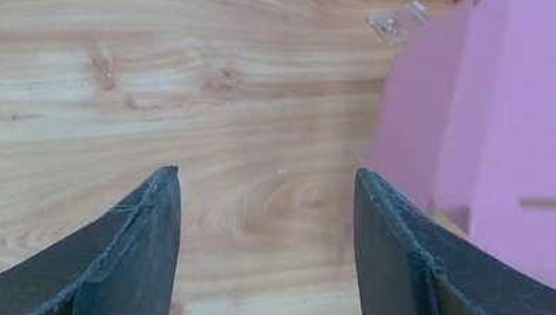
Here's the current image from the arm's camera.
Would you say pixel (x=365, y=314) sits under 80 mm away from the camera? No
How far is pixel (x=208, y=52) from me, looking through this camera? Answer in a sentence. In camera coordinates, pixel (x=208, y=52) has a depth of 467 mm.
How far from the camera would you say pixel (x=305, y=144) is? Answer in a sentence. The depth of pixel (x=305, y=144) is 469 mm.
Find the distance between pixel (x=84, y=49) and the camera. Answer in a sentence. From where the picture was taken, pixel (x=84, y=49) is about 431 mm away.
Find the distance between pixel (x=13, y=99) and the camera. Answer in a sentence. Seen from the camera, pixel (x=13, y=99) lies at a depth of 400 mm.
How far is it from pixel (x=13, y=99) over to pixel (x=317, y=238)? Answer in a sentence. The distance from pixel (x=13, y=99) to pixel (x=317, y=238) is 227 mm.
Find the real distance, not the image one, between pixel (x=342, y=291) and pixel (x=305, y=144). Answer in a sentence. A straight line from pixel (x=342, y=291) to pixel (x=305, y=144) would be 110 mm long.
